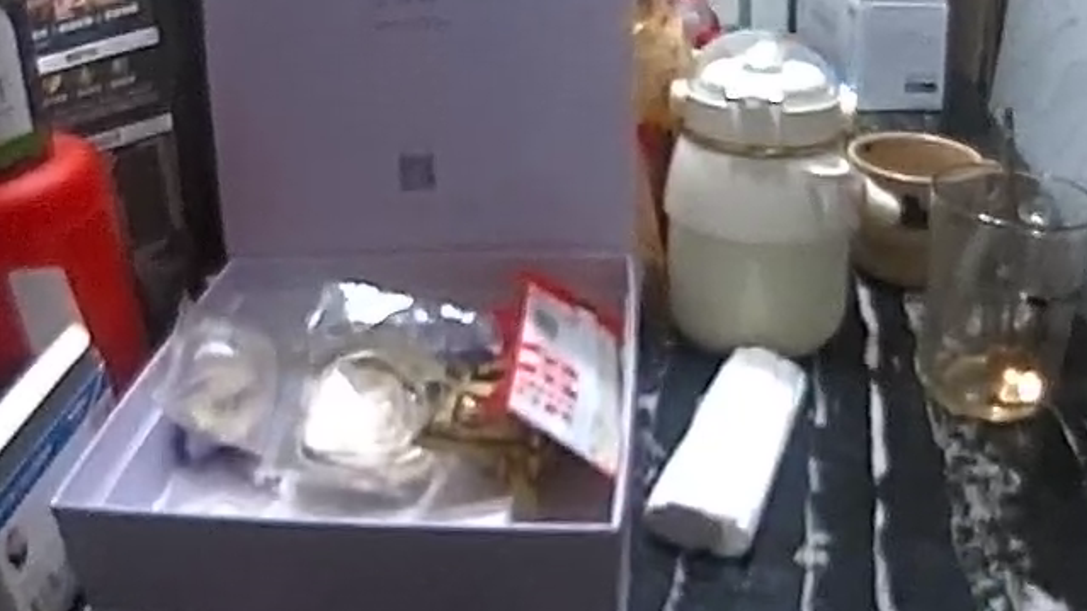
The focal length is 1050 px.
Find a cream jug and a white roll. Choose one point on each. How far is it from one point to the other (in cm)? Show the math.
Cream jug: pixel (761, 227), depth ≈ 49.3 cm
White roll: pixel (727, 448), depth ≈ 44.9 cm
Difference in the image plane ≈ 10.6 cm
Depth difference = 49.3 − 44.9 = 4.4 cm
Distance = √(difference in the image plane² + depth difference²) = √(10.6² + 4.4²) = 11.5 cm
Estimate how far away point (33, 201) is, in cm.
41.8
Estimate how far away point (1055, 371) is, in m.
0.482
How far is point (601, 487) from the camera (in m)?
0.421
